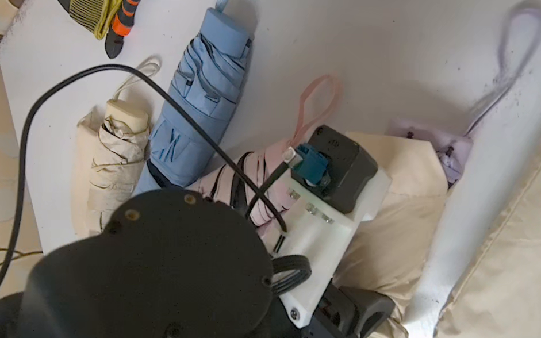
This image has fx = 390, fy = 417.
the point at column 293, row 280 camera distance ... 7.6 inches
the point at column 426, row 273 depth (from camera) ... 11.0 inches
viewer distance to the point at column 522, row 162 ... 9.3 inches
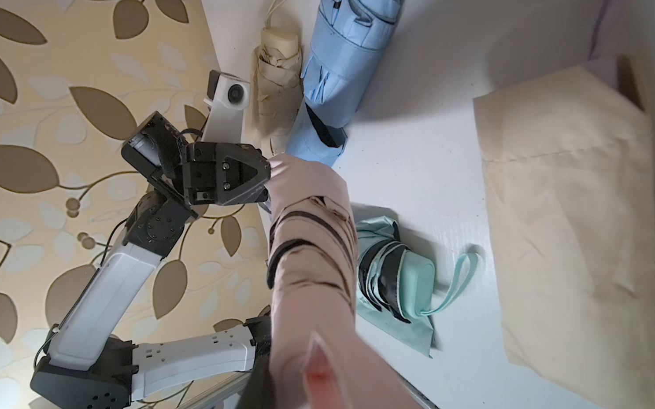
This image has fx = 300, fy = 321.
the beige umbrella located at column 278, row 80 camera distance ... 14.3 inches
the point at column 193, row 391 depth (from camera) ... 33.3 inches
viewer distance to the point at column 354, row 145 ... 12.8 inches
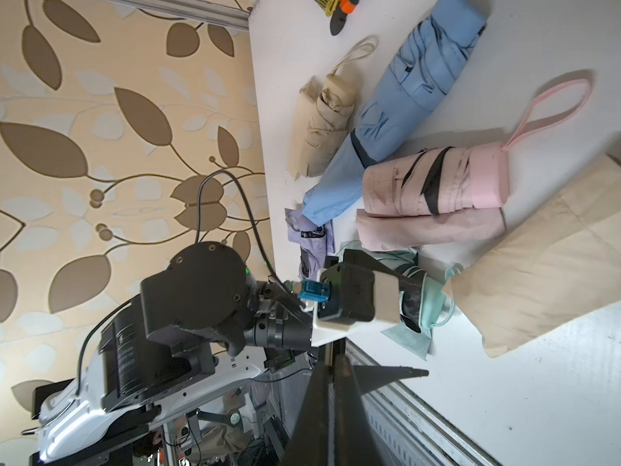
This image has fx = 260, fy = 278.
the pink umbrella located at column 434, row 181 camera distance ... 10.1 inches
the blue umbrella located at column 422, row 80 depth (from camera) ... 9.8 inches
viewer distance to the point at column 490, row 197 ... 8.8 inches
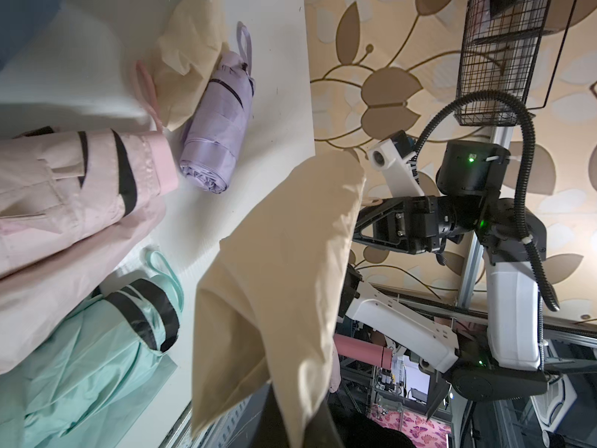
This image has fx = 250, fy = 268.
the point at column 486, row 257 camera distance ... 14.2 inches
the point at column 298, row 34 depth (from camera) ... 20.1 inches
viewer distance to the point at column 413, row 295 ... 31.9 inches
